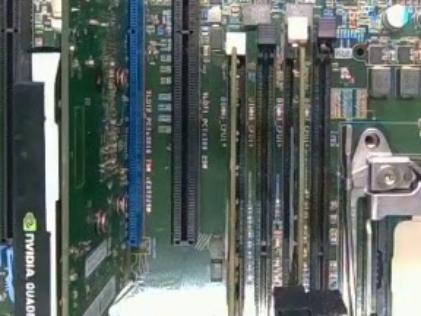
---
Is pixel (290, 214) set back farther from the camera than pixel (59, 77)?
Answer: Yes
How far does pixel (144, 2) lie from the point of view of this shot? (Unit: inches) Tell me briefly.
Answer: It's roughly 8.3 inches from the lens.
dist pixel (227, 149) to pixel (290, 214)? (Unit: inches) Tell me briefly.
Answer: Approximately 1.3 inches.
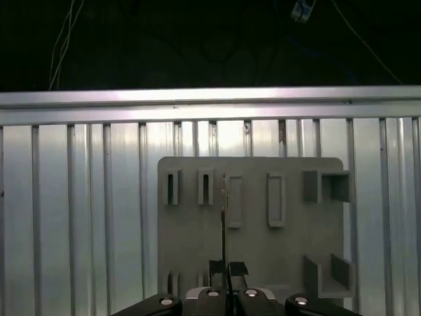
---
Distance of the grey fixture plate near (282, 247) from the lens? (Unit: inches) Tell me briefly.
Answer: Roughly 12.2 inches from the viewpoint.
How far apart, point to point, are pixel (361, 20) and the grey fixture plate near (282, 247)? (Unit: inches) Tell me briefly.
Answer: It comes to 49.0 inches.
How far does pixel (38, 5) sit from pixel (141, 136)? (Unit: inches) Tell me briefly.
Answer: They're about 47.3 inches apart.
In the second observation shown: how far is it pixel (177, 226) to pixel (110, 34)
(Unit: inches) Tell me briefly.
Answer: It comes to 42.8 inches.
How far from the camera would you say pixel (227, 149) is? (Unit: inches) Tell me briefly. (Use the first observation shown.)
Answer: 8.4 inches.
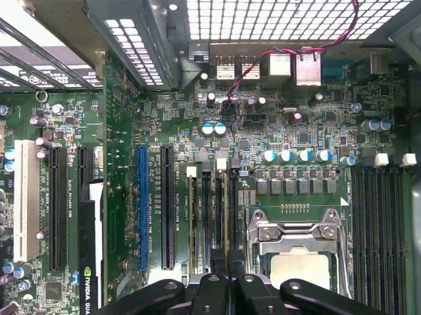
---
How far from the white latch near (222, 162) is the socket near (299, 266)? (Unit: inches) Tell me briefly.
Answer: Around 3.7 inches.
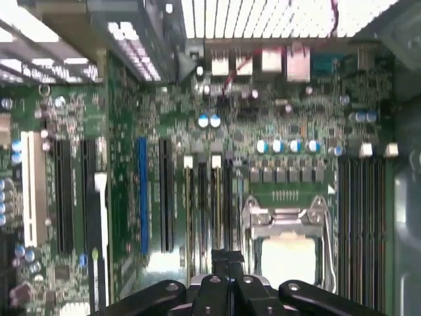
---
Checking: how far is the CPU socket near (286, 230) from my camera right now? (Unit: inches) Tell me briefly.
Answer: About 8.1 inches.
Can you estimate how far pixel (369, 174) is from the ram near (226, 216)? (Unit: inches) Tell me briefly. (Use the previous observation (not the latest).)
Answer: Estimated: 4.4 inches.
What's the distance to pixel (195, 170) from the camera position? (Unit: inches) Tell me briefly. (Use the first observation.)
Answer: Somewhere near 8.4 inches.
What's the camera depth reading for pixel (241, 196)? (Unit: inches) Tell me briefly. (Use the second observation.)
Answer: Roughly 12.3 inches from the viewpoint.
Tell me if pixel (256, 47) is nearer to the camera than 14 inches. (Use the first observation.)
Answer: Yes
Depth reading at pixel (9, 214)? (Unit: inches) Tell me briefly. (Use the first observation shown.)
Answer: 8.6 inches from the camera.
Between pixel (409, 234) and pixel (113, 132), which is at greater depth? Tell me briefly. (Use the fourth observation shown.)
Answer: Pixel (409, 234), by depth.
